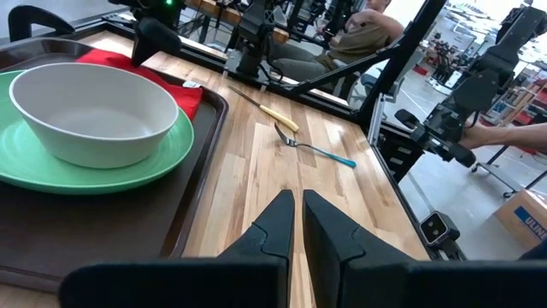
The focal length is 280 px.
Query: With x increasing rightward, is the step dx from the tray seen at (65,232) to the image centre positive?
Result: yes
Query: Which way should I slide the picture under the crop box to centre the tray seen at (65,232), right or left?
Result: right
